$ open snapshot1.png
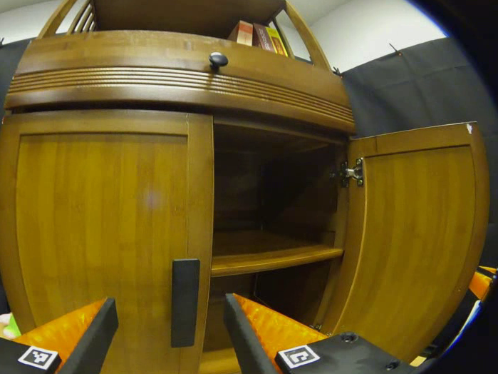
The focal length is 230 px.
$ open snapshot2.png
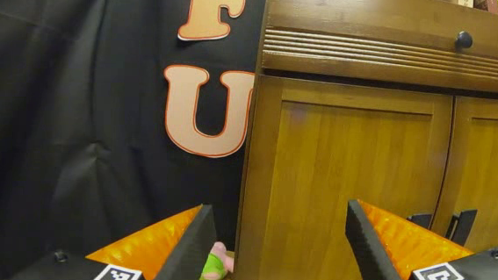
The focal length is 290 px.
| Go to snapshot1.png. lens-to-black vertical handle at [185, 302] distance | 25 cm. |
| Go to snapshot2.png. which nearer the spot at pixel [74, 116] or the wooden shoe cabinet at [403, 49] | The wooden shoe cabinet at [403, 49]. |
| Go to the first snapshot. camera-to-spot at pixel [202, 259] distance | 28 cm. |
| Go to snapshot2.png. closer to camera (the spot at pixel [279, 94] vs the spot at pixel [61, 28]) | The spot at pixel [279, 94]. |
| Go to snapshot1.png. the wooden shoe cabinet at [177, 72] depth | 26 cm. |
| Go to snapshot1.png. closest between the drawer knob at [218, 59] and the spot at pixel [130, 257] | The spot at pixel [130, 257]. |
